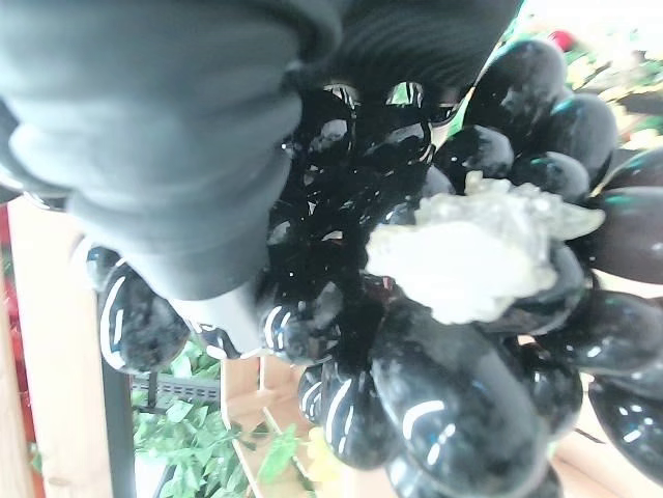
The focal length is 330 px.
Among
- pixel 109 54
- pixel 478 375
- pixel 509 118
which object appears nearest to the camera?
pixel 109 54

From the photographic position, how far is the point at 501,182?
0.063 meters

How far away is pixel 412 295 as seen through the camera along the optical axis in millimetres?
61

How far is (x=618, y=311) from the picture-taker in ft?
0.199

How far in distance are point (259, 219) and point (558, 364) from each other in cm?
6.8

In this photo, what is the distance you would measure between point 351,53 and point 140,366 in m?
0.090

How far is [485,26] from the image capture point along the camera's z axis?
0.062 meters

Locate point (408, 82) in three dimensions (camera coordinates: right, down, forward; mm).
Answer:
(23, -45, 80)

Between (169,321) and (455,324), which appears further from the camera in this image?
(169,321)

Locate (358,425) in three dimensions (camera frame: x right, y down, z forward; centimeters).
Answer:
(0.9, 3.4, 7.0)

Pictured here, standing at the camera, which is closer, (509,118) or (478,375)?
(478,375)

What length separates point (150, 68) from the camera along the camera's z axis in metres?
0.036

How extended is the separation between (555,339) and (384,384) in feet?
0.120

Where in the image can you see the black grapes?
(456, 404)

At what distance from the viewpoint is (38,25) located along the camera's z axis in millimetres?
31

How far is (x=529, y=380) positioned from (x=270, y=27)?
0.252 ft

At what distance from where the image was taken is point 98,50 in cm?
3.3

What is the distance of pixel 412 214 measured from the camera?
0.207ft
